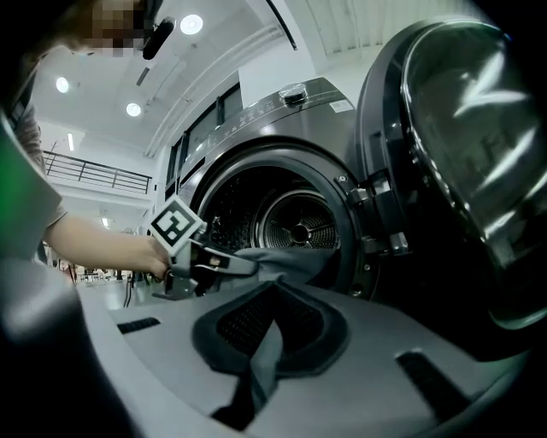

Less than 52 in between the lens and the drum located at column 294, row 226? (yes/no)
yes
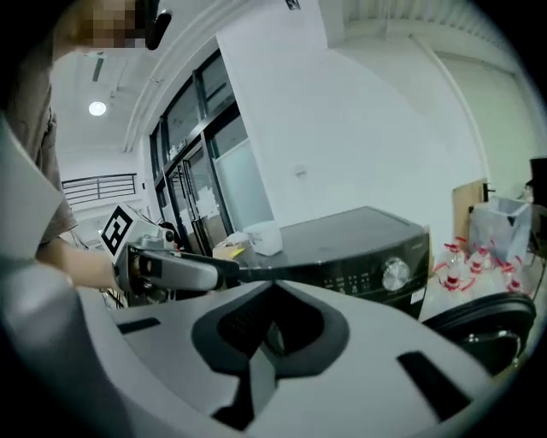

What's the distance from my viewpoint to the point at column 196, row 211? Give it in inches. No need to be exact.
89
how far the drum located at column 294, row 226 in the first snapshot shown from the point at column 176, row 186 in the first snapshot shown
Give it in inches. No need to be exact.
146
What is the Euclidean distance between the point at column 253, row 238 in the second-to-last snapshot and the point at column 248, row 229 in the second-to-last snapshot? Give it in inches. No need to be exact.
2
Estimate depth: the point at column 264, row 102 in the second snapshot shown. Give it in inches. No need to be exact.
40
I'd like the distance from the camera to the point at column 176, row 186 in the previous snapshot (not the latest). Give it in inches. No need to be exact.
117
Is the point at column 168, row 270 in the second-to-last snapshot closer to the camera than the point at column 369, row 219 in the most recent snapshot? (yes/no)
yes
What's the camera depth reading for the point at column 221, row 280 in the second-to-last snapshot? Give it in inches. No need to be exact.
8
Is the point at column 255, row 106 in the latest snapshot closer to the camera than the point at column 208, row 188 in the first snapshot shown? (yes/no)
no
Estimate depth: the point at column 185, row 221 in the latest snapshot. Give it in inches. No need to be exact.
100
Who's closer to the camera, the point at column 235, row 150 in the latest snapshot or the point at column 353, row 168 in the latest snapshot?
point at column 353, row 168 in the latest snapshot
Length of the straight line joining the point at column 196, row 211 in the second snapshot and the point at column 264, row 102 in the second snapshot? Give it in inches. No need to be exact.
84
